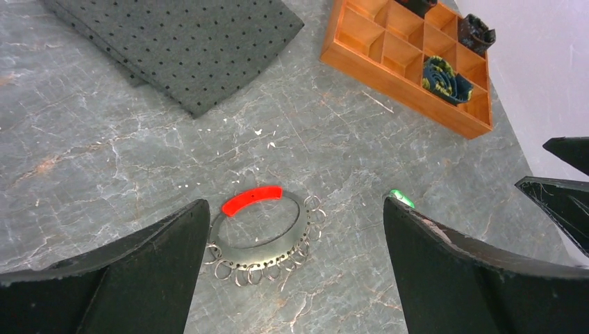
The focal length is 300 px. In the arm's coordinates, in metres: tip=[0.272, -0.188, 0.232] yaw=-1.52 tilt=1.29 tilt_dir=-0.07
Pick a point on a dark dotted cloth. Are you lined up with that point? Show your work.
Dark dotted cloth: at (195, 46)
Where the gripper would land if it went straight down: (219, 251)
Error right in the picture ≈ -0.059 m
Error up in the picture ≈ 0.247 m
Picture right, in the arm's axes = (cos(yaw), sin(yaw)) = (cos(-1.52), sin(-1.52)) = (0.051, -0.999)
Picture up, in the arm's axes = (-sin(yaw), cos(yaw)) = (0.999, 0.051)
Move = error right · picture right + error up · picture up = -0.059 · (0.051, -0.999) + 0.247 · (0.999, 0.051) = (0.244, 0.072) m
New position = tip + move = (0.272, -0.188) + (0.244, 0.072) = (0.516, -0.116) m
Distance to move = √(0.244² + 0.072²) = 0.254 m
Lined up (within 0.02 m)? 0.254 ≥ 0.02, so no
